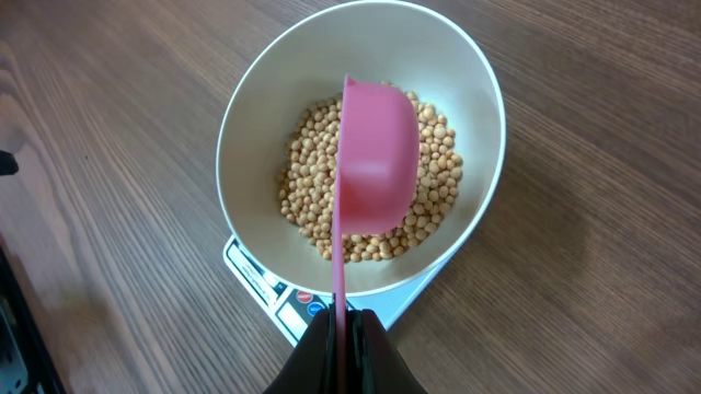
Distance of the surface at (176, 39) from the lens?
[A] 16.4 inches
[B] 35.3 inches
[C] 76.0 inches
A

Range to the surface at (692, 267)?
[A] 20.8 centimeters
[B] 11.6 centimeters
A

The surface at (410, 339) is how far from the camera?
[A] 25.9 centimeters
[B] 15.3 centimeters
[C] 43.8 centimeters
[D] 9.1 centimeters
A

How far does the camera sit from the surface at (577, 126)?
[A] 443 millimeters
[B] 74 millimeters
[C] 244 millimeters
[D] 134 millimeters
C

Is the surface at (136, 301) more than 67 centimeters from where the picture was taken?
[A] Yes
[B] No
B

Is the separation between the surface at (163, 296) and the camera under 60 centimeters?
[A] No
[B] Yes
B

